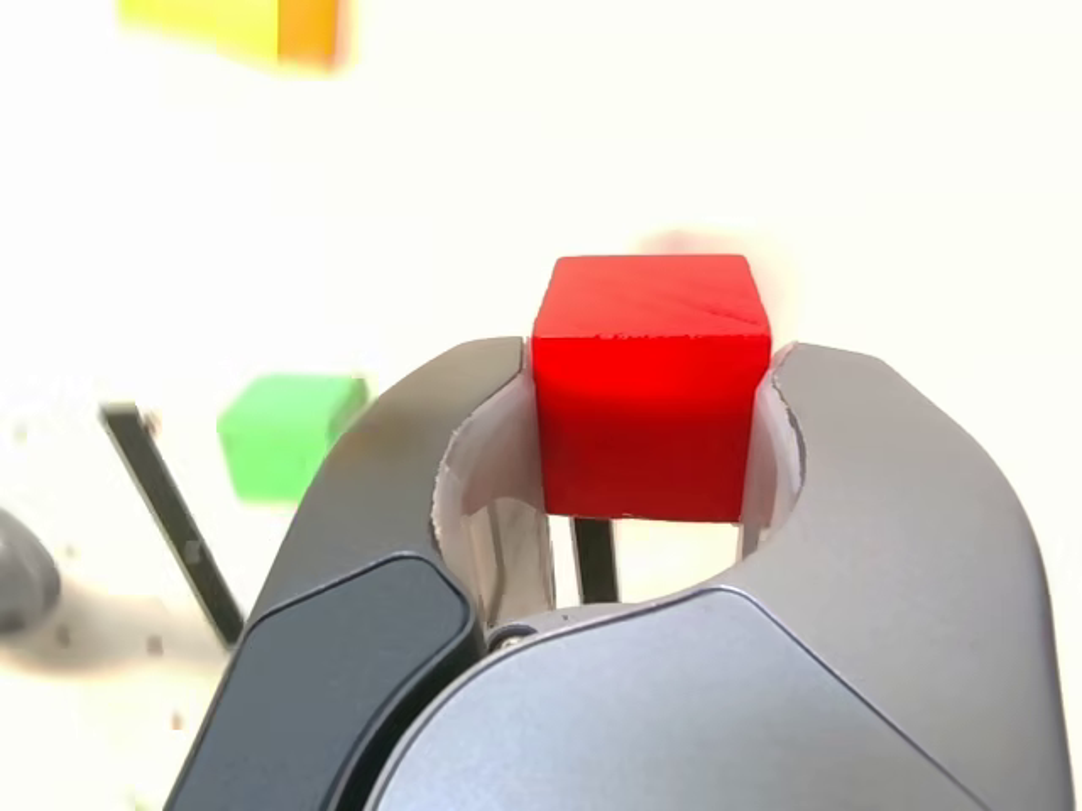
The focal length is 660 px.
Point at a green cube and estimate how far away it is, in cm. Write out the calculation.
Location: (279, 429)
Opposite edges: (236, 492), (317, 375)
Size in pixels = √((317 - 236)² + (492 - 375)²) = 142 px
Real size ≈ 4.9 cm
Depth = focal length × real size / size in pixels = 660 × 4.9 / 142 = 22.8 cm
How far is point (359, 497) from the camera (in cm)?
8.1
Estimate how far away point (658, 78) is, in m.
0.182
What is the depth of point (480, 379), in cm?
10.0
